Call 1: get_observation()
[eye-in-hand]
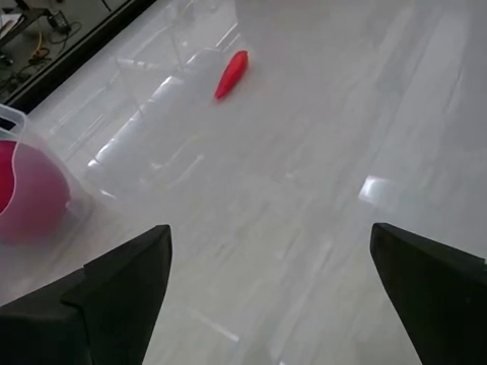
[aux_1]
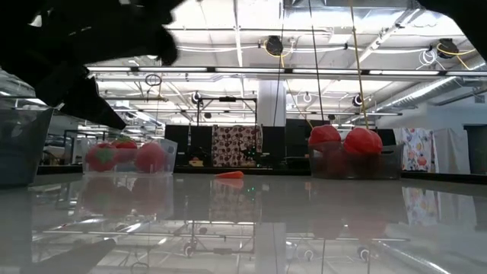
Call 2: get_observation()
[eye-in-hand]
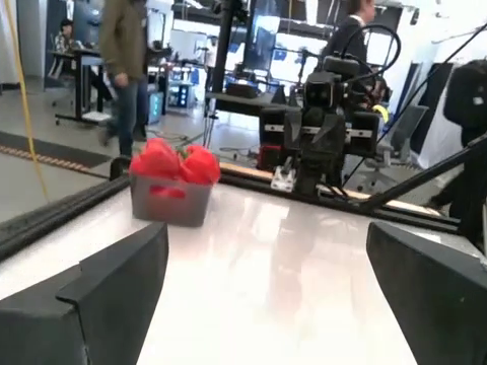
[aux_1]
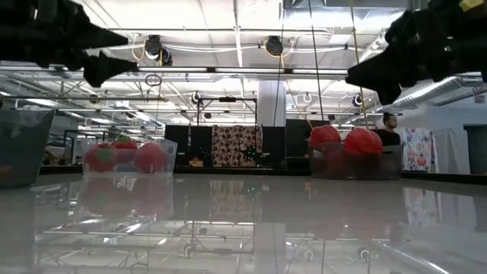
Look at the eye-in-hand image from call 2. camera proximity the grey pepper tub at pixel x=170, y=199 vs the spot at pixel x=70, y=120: The grey pepper tub at pixel x=170, y=199
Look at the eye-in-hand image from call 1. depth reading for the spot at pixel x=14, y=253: 21.2 centimetres
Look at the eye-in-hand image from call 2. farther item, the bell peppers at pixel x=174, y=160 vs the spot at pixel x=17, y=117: The spot at pixel x=17, y=117
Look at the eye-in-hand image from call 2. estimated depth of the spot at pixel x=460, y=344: 6.9 centimetres
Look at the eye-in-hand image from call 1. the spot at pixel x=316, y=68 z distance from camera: 30.1 centimetres
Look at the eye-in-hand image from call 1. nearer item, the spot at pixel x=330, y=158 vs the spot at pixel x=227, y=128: The spot at pixel x=330, y=158
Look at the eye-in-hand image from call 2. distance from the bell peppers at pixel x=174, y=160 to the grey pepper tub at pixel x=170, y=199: 6.7 centimetres
